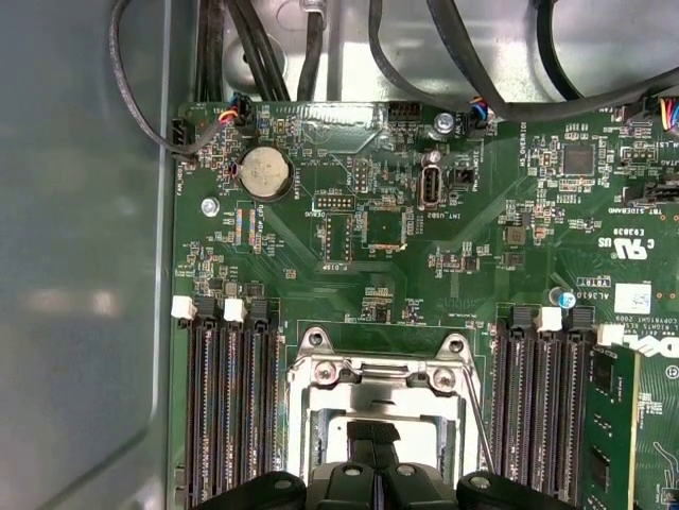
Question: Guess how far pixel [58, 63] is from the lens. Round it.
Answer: approximately 5in

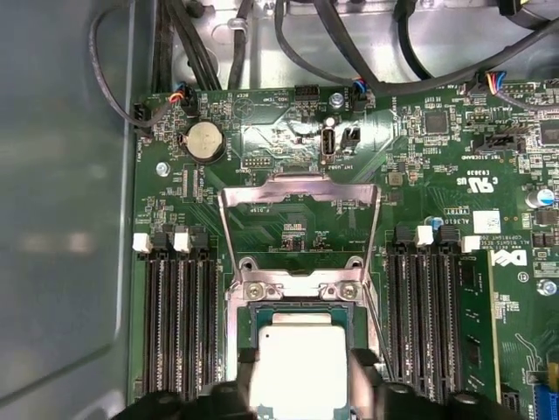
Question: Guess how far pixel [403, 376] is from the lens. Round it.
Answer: approximately 7in

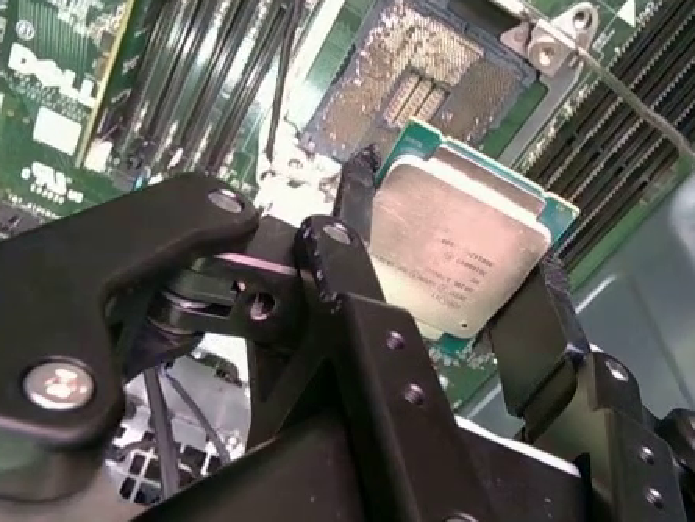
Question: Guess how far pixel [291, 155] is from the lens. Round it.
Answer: approximately 8in

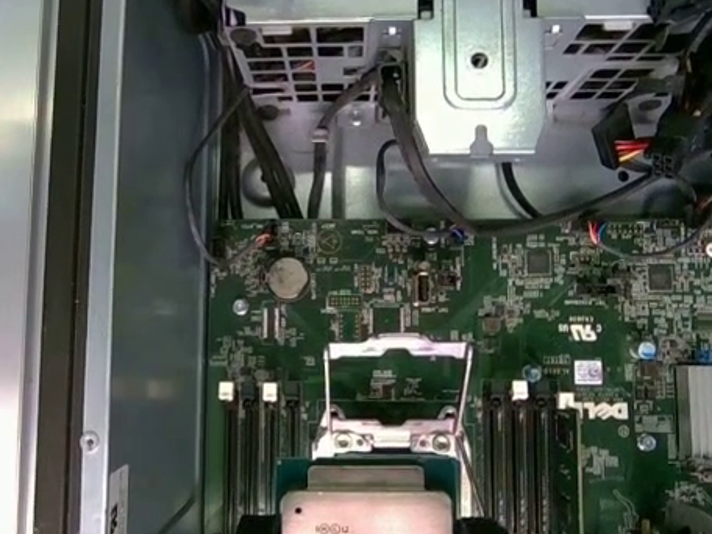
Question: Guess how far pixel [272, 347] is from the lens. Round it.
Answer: approximately 12in

